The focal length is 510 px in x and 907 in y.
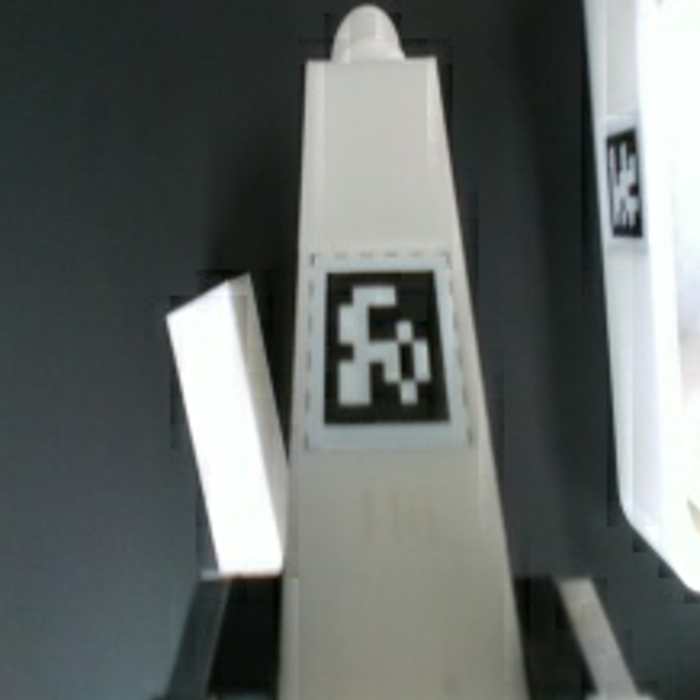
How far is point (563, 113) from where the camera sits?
179 millimetres

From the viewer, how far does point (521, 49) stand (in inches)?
6.99

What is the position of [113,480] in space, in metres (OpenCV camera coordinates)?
(-0.089, 0.028, 0.193)

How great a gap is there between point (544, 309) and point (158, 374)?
14.2cm

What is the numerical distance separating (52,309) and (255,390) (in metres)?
0.09

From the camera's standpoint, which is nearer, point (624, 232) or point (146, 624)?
point (624, 232)

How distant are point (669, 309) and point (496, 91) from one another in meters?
0.07

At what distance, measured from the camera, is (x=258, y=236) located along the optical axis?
0.18m

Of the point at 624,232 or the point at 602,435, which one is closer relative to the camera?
the point at 624,232

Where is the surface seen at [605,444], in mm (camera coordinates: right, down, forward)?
(95, 20, 188)

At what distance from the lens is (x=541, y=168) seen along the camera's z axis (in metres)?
0.18

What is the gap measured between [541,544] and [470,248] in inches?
2.72

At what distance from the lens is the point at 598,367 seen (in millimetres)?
186

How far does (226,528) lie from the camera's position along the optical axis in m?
0.16

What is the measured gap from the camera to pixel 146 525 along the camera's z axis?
194 millimetres

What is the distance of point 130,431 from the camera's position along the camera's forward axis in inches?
7.53

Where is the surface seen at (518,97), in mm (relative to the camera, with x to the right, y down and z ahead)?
(60, -50, 179)

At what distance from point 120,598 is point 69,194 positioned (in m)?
0.09

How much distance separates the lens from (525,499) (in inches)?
7.53

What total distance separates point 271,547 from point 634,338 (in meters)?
0.12
